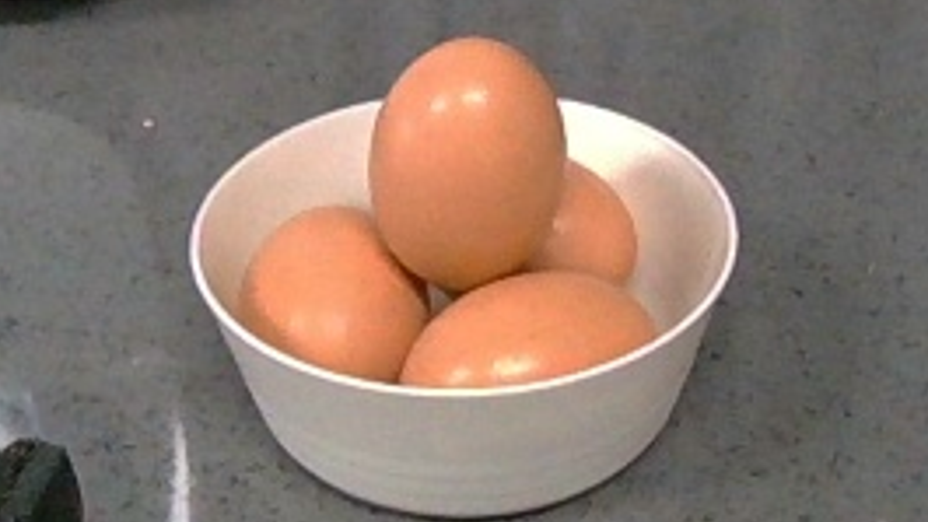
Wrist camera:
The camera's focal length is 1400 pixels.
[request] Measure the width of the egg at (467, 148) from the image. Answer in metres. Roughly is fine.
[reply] My estimate is 0.04 metres.
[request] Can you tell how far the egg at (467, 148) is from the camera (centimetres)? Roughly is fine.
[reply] 29 centimetres, roughly.
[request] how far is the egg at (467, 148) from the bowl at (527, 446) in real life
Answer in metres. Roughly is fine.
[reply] Somewhere around 0.06 metres.
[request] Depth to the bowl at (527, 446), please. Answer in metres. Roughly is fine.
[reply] 0.28 metres.
